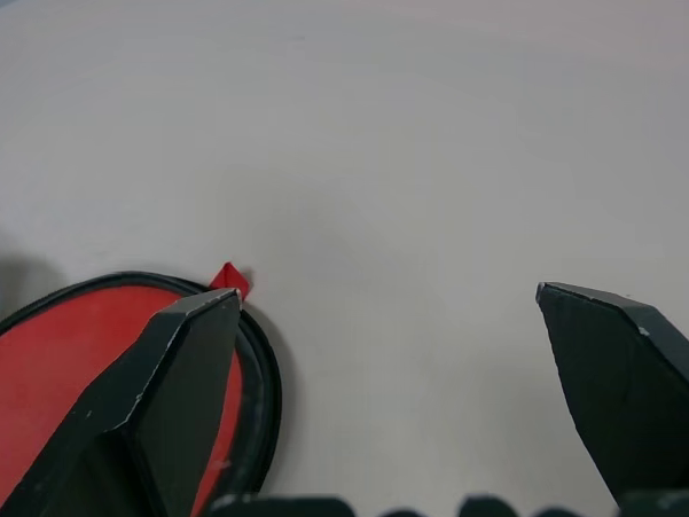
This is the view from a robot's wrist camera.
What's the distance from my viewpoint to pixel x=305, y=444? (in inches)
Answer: Approximately 8.4 inches.
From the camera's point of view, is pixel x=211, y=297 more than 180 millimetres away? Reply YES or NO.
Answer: NO
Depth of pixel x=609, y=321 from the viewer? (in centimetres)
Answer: Its depth is about 7.7 centimetres.
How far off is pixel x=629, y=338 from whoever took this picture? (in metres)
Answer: It's roughly 0.072 metres from the lens.
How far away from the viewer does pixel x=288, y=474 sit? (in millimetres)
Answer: Somewhere near 205 millimetres.
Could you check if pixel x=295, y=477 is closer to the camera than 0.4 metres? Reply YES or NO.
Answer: YES
